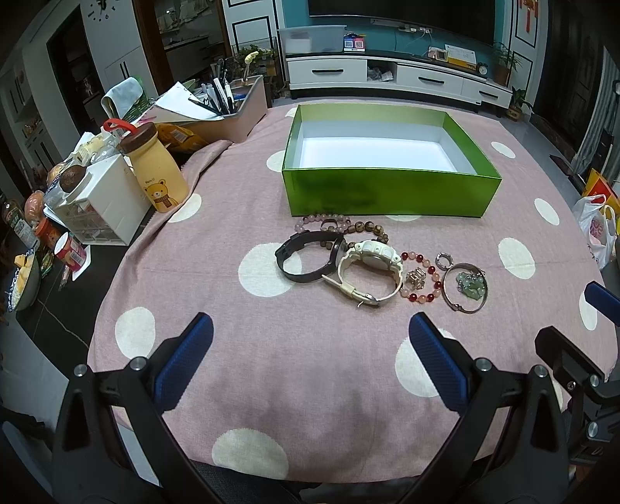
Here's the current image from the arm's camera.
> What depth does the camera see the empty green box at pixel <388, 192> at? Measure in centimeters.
25.9 cm
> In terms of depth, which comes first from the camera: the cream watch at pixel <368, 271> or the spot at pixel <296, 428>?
the spot at pixel <296, 428>
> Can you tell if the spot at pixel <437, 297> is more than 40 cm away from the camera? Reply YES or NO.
NO
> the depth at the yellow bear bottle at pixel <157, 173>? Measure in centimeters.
28.7 cm
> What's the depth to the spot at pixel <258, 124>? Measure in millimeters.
481 mm
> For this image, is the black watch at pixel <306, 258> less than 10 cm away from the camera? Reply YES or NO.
NO
